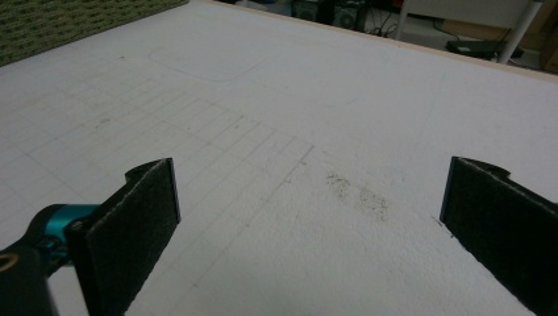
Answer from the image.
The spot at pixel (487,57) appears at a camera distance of 183.9 cm.
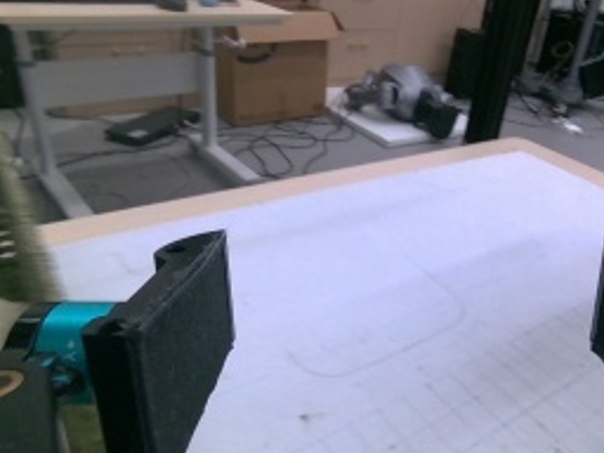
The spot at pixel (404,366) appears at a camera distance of 32.8 cm.
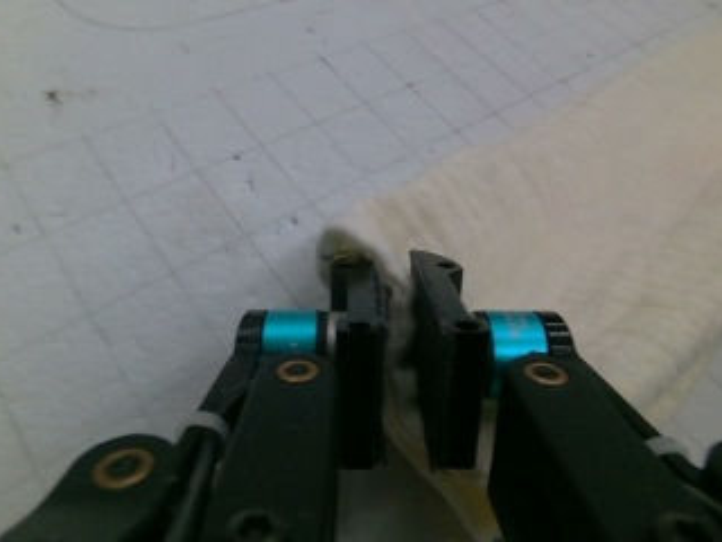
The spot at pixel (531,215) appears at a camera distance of 13.2 cm.
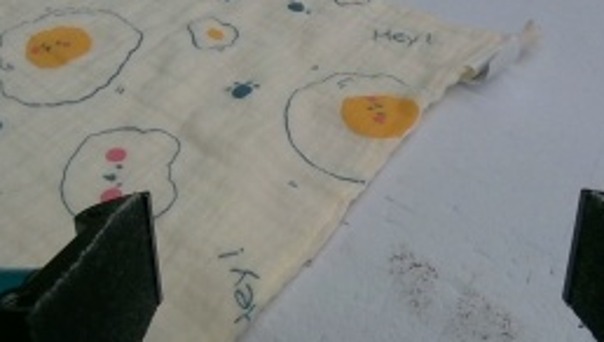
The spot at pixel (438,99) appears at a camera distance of 24.9 cm.
